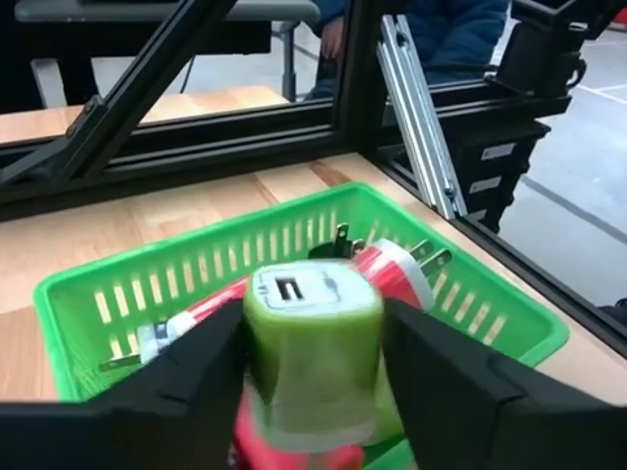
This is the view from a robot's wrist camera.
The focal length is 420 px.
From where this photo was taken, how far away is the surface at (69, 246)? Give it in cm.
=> Roughly 23.3 cm.
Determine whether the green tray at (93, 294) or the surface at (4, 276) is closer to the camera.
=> The green tray at (93, 294), it seems.
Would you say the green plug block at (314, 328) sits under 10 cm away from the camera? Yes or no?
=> Yes
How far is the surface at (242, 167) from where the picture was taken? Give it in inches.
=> Close to 12.3 in.
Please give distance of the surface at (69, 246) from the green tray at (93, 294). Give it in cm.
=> Looks like 11.0 cm.
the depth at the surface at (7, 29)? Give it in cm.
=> The surface at (7, 29) sits about 44.0 cm away.
